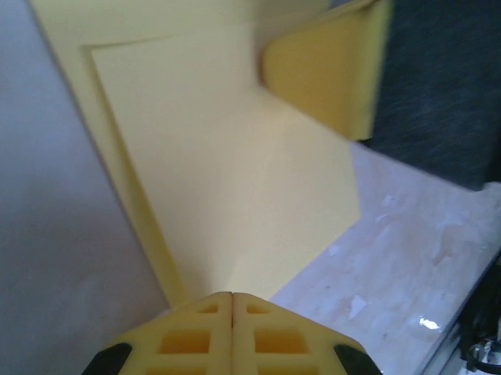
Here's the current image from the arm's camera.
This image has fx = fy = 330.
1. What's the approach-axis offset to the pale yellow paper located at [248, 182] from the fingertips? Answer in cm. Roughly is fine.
Still 3 centimetres.
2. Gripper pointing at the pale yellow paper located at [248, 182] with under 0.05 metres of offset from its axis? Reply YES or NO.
YES.
